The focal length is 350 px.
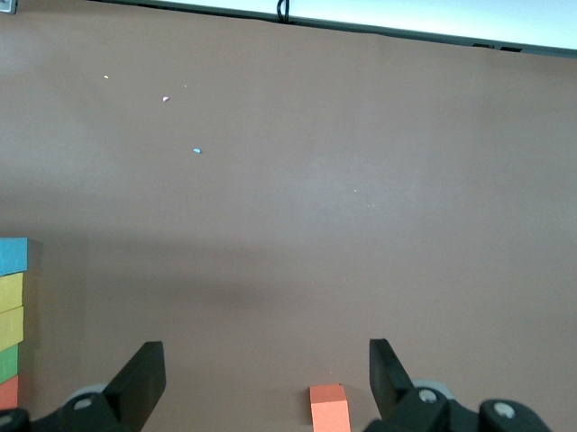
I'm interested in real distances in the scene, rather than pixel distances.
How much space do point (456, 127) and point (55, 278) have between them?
766 millimetres

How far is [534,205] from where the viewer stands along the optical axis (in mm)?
620

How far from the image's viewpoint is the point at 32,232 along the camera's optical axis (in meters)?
0.62

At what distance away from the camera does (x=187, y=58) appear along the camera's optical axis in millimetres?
611

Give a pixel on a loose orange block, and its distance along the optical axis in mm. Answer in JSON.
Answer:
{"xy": [329, 407], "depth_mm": 570}

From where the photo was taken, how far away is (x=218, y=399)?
625 millimetres

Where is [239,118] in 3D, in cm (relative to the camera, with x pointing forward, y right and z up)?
(61.4, -9.0, 17.5)

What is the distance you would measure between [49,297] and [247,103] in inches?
19.51

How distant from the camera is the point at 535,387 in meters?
0.62

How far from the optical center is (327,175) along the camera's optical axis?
618mm

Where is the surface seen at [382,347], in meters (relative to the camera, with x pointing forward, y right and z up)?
(0.136, 0.036, -0.051)

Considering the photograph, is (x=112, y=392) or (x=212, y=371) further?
(x=212, y=371)

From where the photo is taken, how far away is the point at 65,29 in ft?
2.00

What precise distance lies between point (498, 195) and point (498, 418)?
0.62 m

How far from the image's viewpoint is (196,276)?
2.034ft

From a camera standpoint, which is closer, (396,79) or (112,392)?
(112,392)

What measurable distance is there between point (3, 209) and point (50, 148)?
138 millimetres

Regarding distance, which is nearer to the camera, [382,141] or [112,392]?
[112,392]
